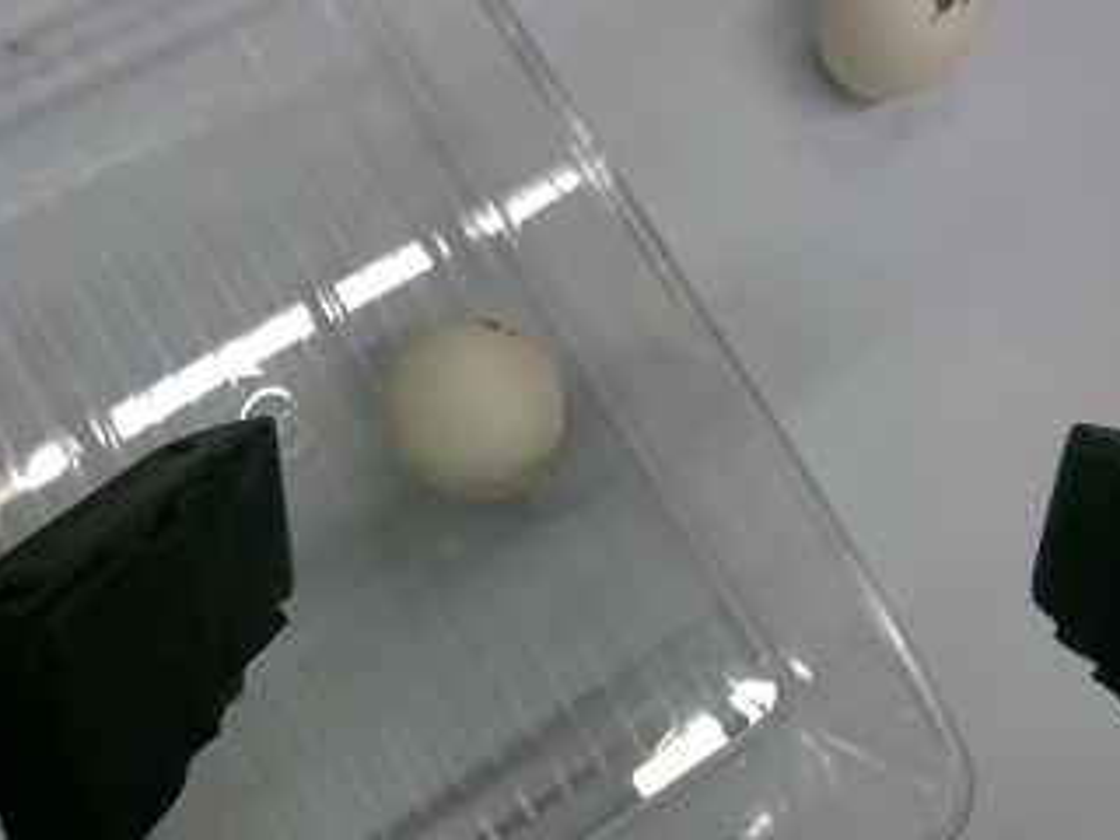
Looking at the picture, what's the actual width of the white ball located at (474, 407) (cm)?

It's about 4.1 centimetres across.

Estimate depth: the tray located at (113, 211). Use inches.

Roughly 7.5 inches.

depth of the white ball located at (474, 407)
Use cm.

Roughly 16.9 centimetres from the viewpoint.

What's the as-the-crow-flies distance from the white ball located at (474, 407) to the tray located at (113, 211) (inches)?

I'd say 4.3 inches.

